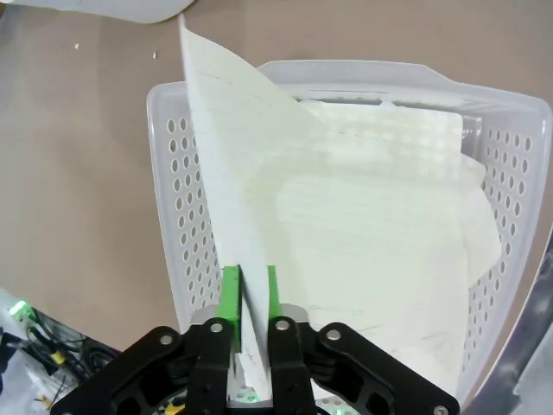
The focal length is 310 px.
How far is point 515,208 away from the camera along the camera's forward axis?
0.457 ft

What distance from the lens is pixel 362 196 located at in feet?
0.666

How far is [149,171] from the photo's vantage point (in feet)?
0.854

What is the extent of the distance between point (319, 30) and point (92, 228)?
0.971 ft

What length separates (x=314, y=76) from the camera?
0.443 ft

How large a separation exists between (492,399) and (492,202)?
1797 mm

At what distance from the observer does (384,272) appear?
21.0 centimetres

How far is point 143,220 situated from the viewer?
11.04 inches

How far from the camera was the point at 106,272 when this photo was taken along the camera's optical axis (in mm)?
323

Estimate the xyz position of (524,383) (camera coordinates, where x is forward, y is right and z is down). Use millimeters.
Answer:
(1049, 1248, 846)

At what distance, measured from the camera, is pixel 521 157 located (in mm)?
130

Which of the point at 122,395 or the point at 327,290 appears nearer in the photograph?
the point at 122,395

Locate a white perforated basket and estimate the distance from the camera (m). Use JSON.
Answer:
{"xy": [174, 173], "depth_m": 0.179}

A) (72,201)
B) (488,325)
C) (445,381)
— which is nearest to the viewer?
(488,325)

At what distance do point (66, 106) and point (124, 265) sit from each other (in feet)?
0.597

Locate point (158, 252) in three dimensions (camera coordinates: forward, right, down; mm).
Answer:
(288, -114, 36)

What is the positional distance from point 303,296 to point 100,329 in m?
0.316

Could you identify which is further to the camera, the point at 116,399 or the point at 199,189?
the point at 199,189
